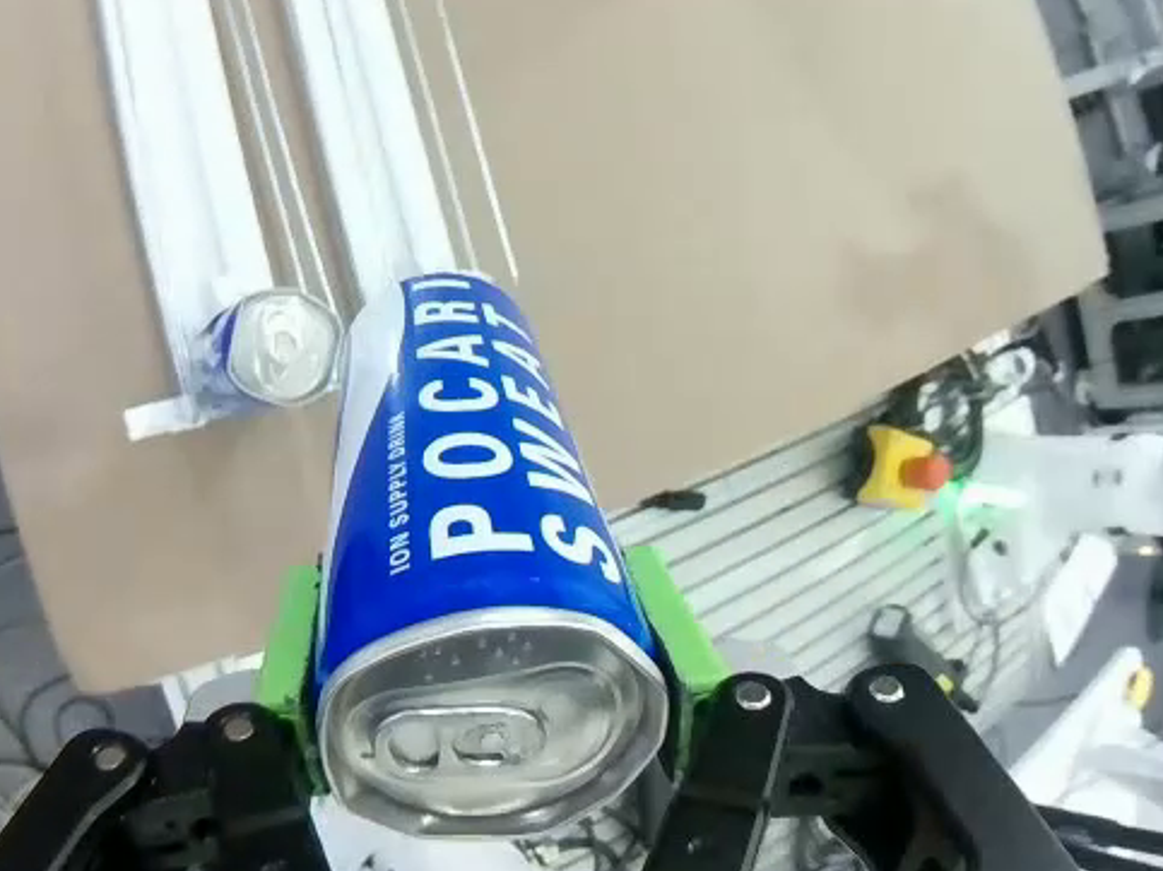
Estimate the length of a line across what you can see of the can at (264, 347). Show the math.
Physical size: about 4.9 cm
Edges: (257, 291), (272, 405)
Size in pixels = sqrt((272 - 257)^2 + (405 - 291)^2) = 115 px
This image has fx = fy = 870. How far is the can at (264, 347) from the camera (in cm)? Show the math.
Depth = focal length * physical size / size in pixels = 870 * 4.9 / 115 = 37.1 cm
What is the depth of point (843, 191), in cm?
70.4
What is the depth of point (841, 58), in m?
0.719
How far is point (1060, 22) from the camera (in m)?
2.488
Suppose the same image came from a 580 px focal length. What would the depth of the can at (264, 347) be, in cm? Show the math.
Depth = focal length * physical size / size in pixels = 580 * 4.9 / 115 = 24.7 cm
